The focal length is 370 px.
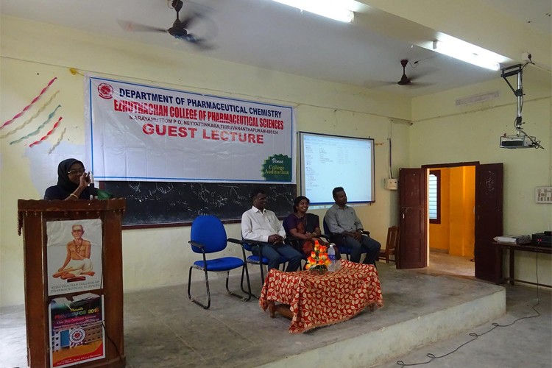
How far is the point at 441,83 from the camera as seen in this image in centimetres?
585

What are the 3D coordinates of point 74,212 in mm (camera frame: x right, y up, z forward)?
(-1165, -164, 2135)

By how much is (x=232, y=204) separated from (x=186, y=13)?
2312 mm

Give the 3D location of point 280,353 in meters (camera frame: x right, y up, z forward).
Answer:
(0.03, -1.13, 2.46)

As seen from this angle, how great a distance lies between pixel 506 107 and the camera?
5.52 metres

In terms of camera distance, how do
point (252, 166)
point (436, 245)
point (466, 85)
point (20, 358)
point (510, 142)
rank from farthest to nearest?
point (436, 245) → point (466, 85) → point (252, 166) → point (510, 142) → point (20, 358)

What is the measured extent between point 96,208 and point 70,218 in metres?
0.14

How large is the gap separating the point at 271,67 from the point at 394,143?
279 cm

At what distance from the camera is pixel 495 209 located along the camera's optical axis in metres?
5.52

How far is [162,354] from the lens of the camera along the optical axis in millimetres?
2471

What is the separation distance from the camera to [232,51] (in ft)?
14.8

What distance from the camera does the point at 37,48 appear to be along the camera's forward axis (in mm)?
3688

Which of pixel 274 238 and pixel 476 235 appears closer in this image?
pixel 274 238

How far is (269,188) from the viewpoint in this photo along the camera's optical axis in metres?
5.13

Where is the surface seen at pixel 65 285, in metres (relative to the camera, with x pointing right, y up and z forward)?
(-1.19, -0.58, 2.09)

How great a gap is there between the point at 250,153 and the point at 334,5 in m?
2.55

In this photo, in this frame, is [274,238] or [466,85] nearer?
[274,238]

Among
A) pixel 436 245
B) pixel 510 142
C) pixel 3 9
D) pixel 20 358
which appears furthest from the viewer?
pixel 436 245

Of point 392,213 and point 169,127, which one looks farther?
point 392,213

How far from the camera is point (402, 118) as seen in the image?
668 centimetres

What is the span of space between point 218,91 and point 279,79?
3.26 feet

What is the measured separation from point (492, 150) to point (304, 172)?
115 inches

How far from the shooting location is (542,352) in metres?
3.12
